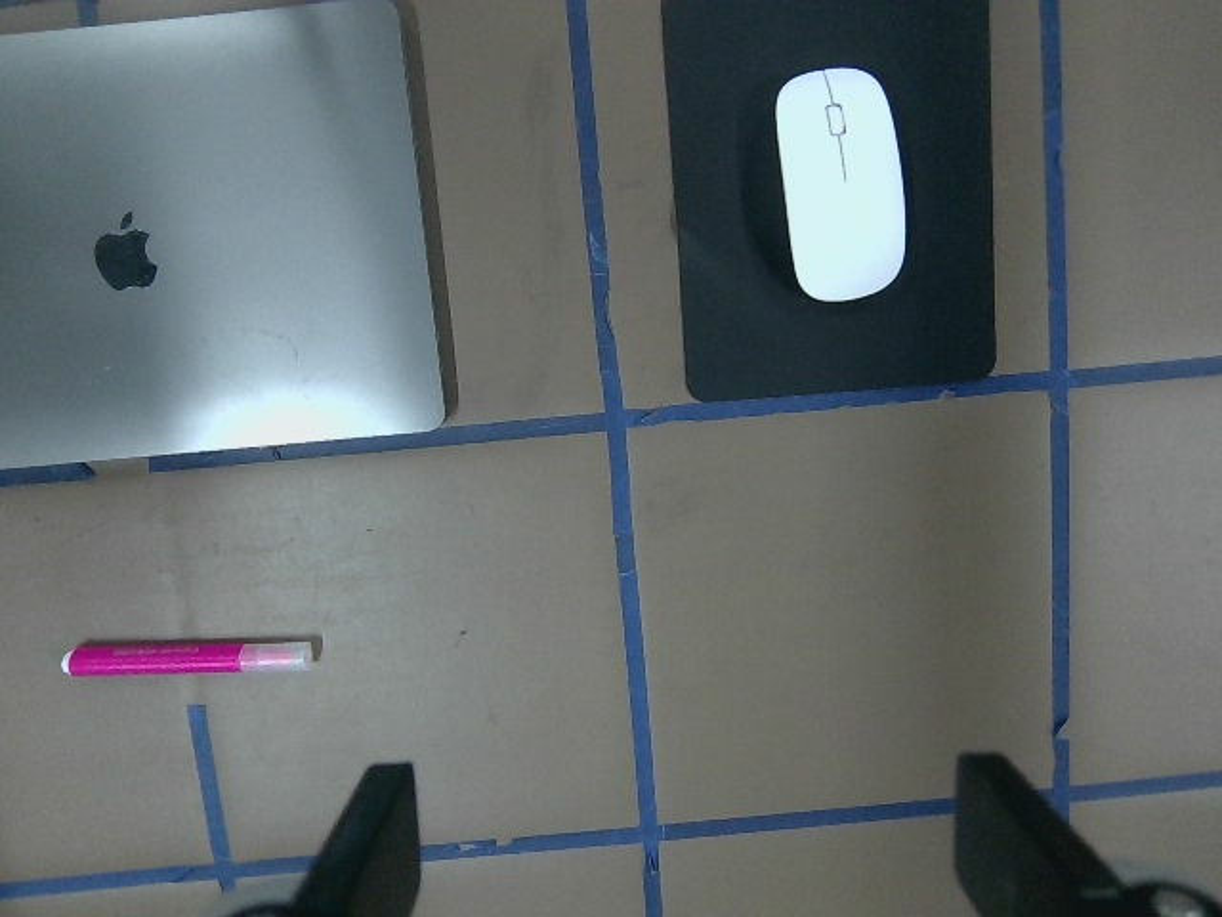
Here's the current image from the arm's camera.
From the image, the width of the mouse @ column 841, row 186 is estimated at 5.9 centimetres.
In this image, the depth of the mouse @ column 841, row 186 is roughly 43.6 centimetres.
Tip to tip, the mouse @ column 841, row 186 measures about 11.2 centimetres.
